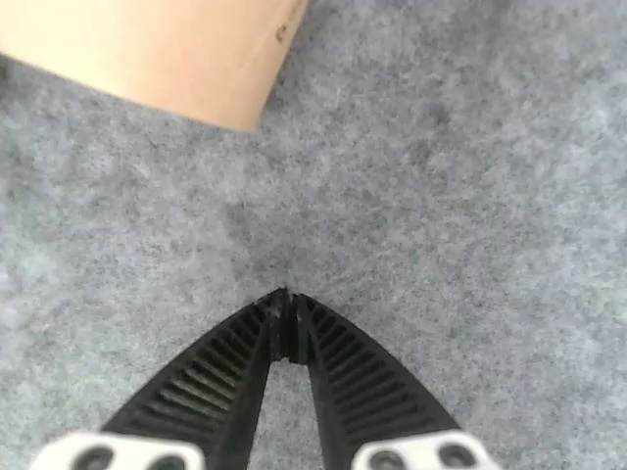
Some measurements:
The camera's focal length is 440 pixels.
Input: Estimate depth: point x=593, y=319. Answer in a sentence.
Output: By my estimate, point x=593, y=319 is 12.3 cm from the camera.
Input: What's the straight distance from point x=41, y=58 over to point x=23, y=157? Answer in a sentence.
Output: A straight line from point x=41, y=58 to point x=23, y=157 would be 6.3 cm long.
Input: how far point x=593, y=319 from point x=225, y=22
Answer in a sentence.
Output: The segment joining point x=593, y=319 and point x=225, y=22 has a length of 12.0 cm.
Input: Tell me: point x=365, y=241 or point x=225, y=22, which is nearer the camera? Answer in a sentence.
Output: Of point x=365, y=241 and point x=225, y=22, the shallower in depth is point x=225, y=22.
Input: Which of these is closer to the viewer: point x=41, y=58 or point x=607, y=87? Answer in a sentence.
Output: Of point x=41, y=58 and point x=607, y=87, the one in front from the camera's view is point x=41, y=58.
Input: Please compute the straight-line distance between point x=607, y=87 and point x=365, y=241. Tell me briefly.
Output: Straight-line distance, point x=607, y=87 to point x=365, y=241: 7.7 cm.
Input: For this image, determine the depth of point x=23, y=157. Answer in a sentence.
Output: The estimated depth of point x=23, y=157 from the camera is 12.1 cm.
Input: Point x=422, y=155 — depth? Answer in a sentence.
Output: Point x=422, y=155 has a depth from the camera of 11.9 cm.
